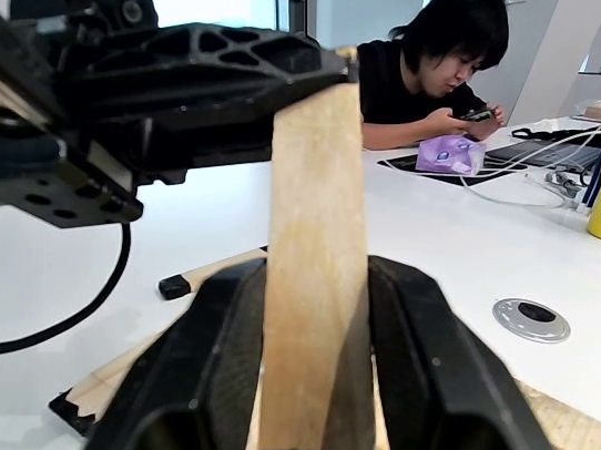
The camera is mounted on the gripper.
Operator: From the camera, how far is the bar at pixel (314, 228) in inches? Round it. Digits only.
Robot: 4
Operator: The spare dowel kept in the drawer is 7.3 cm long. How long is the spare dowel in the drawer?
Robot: 7.3 cm
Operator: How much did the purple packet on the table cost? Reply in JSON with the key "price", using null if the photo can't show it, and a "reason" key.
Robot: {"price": null, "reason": "The photo doesn't show what it cost."}
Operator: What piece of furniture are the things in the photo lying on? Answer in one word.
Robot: Table
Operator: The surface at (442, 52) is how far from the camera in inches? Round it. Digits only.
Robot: 35
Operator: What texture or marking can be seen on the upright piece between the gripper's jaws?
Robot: Light wood grain
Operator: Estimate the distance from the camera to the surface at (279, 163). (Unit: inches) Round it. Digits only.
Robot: 4
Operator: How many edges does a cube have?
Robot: 12 edges
